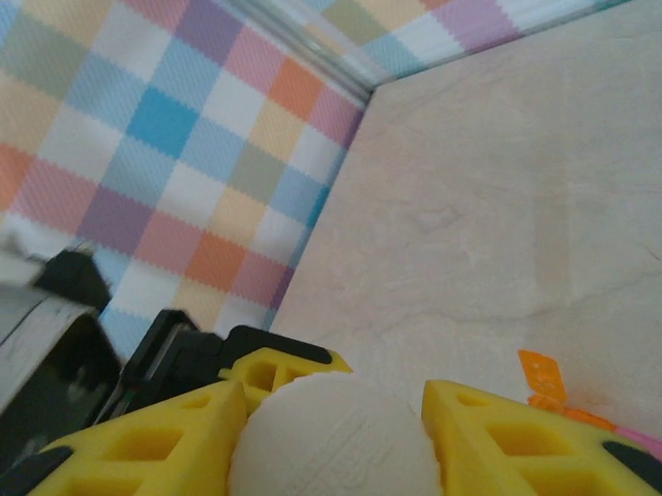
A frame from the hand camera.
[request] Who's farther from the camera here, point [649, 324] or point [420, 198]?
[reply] Point [420, 198].
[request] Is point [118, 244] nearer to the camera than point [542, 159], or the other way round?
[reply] Point [542, 159].
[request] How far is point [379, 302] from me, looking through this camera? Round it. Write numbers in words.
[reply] Fifty-two centimetres.
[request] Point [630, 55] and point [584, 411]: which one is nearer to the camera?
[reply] Point [584, 411].
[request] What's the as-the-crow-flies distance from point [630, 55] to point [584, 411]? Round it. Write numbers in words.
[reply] Thirty-two centimetres.
